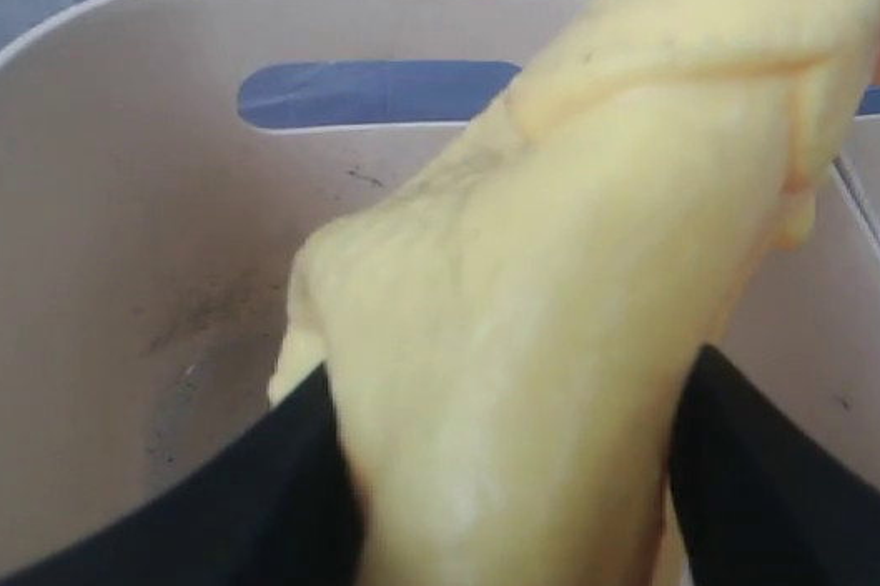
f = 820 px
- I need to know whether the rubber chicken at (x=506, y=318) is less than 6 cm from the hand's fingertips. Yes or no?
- yes
